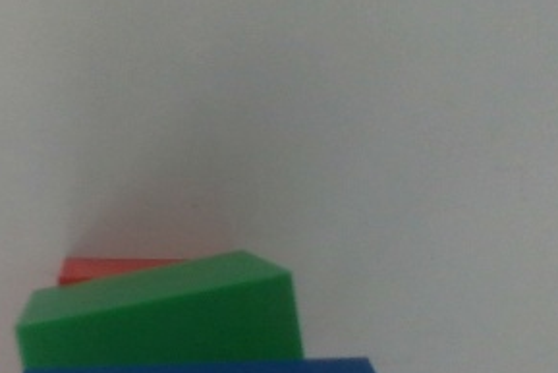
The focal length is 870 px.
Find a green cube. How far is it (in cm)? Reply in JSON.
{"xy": [203, 310], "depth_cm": 15.2}
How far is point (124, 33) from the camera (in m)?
0.240
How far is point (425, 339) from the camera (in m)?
0.260
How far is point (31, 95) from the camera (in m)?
0.240
